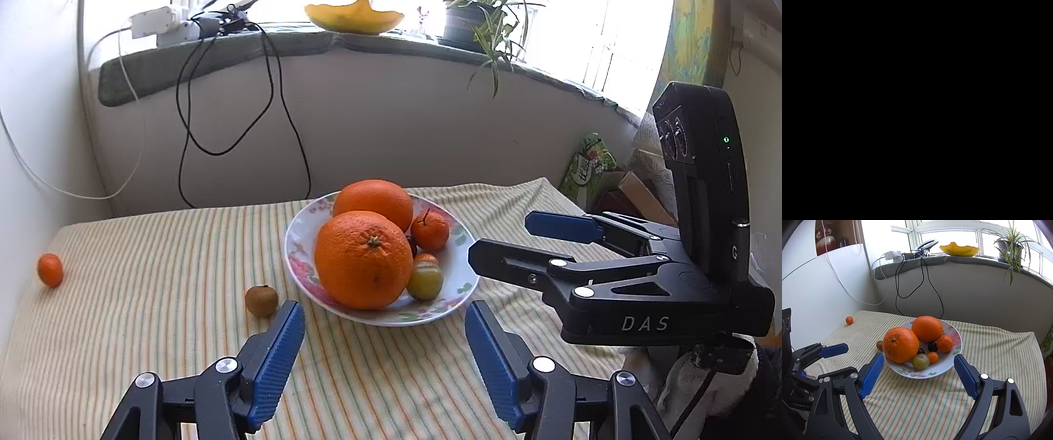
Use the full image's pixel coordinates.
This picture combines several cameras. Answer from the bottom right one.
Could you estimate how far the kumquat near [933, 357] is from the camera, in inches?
about 8.0 inches
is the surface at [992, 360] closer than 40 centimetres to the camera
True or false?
true
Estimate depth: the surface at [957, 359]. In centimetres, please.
about 10.1 centimetres
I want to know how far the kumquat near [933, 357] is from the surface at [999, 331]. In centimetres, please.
about 21.3 centimetres
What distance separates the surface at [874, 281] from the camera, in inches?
about 22.7 inches
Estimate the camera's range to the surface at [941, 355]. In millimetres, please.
about 217 millimetres
